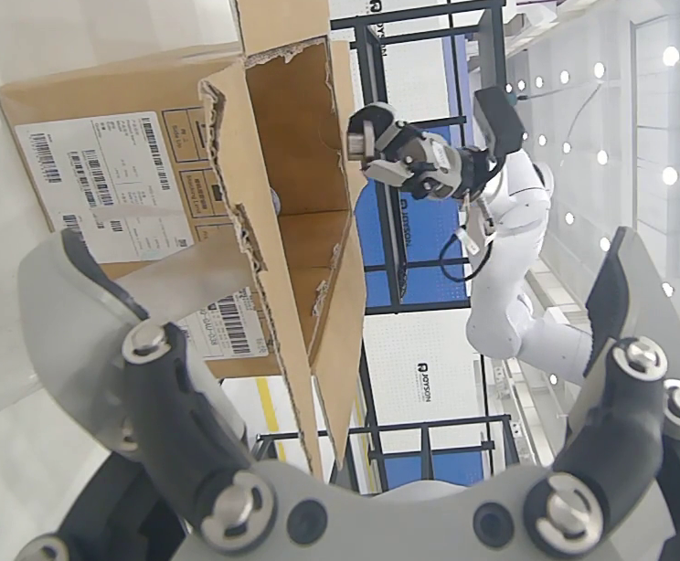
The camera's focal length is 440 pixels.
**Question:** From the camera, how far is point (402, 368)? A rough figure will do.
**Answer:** approx. 379 cm

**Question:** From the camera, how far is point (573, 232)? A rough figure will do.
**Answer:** approx. 623 cm

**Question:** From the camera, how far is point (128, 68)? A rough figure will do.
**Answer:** approx. 27 cm

